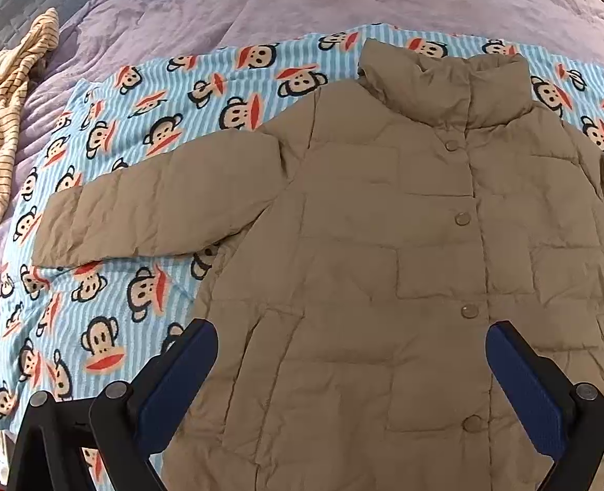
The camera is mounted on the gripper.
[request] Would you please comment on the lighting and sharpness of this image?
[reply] The scene is evenly lit with soft light, and the image is reasonably sharp.
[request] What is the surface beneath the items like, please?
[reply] Soft fabric bedding or blankets
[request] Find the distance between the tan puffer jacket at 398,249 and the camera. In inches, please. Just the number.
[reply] 12.0
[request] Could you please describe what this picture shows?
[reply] A tan quilted jacket with a high collar and snap buttons is laid out on a blue striped cloth printed with cartoon monkey faces, with two dark gripper fingers at the lower edges of the view.
